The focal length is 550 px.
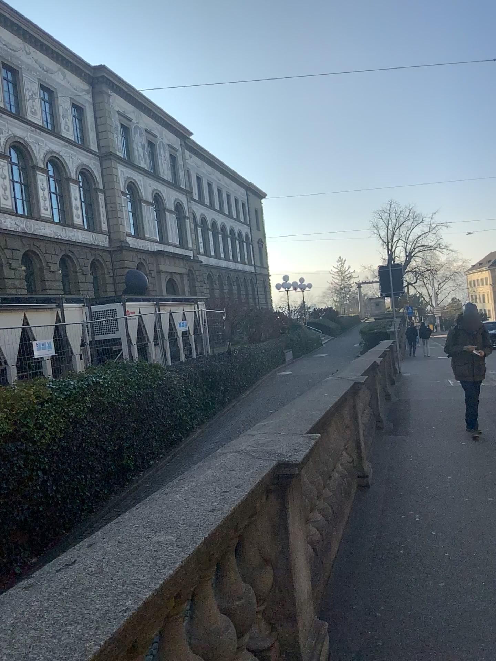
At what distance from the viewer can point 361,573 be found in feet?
11.3

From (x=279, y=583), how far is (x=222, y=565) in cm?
51

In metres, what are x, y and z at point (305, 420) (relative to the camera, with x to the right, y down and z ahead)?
(0.34, 0.57, 3.19)

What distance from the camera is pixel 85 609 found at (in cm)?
104

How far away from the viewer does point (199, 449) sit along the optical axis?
2.44 metres

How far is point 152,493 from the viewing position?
1.78 m

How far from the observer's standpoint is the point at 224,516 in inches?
63.6

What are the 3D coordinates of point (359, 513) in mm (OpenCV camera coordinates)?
(941, 1599, 4605)

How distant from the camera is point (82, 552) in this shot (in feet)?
4.31

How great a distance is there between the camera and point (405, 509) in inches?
184

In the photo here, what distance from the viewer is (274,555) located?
2318mm

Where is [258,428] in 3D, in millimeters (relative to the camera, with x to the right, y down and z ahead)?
(59, 542, 2824)

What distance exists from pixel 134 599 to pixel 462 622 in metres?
2.45

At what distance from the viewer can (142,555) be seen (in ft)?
4.20
